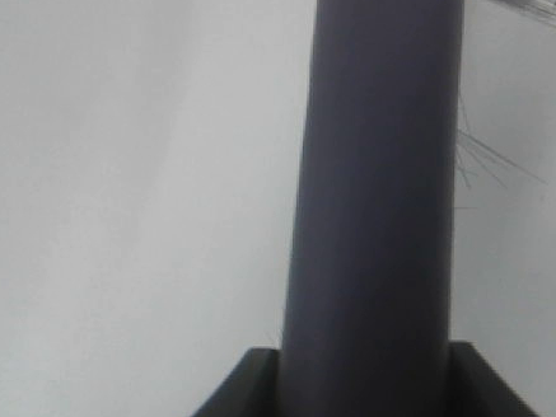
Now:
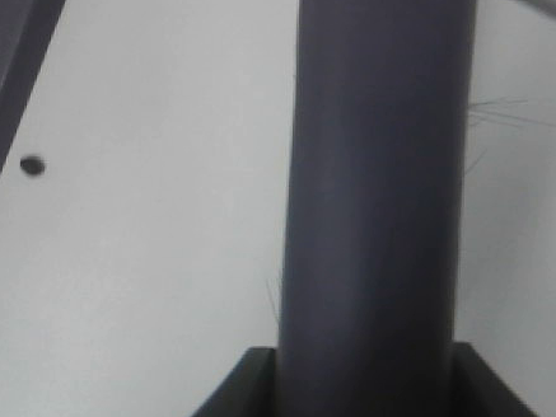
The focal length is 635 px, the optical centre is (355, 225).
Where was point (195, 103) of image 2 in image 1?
out of view
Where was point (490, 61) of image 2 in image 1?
out of view
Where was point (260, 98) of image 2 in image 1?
[47, 45]
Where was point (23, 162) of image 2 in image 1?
out of view
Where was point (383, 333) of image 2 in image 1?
moved
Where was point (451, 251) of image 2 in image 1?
moved
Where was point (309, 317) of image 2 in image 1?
moved
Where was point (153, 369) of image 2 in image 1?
out of view
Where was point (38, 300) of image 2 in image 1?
out of view
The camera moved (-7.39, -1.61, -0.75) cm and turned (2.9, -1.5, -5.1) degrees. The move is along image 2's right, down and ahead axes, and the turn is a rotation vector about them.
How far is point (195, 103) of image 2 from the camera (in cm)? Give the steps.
Match in image 1: out of view, so can't triangulate
Depth ~ 28.5 cm
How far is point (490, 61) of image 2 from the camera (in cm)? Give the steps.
Match in image 1: out of view, so can't triangulate
Depth ~ 29.9 cm
